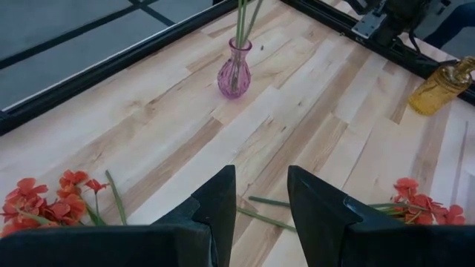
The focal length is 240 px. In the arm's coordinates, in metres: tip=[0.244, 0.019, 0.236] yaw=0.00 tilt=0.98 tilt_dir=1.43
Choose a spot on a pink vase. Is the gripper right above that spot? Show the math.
Pink vase: at (234, 70)
Spot straight below the gripper: (208, 259)
Offset right in the image ≈ 0.016 m
Offset up in the image ≈ 0.281 m
Image right, in the arm's axes = (cos(yaw), sin(yaw)) = (cos(0.00), sin(0.00)) = (1.000, 0.000)
Image up, in the arm's axes = (-sin(yaw), cos(yaw)) = (0.000, 1.000)
Move = offset right × image right + offset up × image up = 0.016 × (1.000, 0.000) + 0.281 × (0.000, 1.000) = (0.016, 0.281) m
Goal = tip + move = (0.244, 0.019) + (0.016, 0.281) = (0.260, 0.300) m
Length of the move = √(0.016² + 0.281²) = 0.281 m
Lined up (within 0.02 m)? 0.281 ≥ 0.02, so no
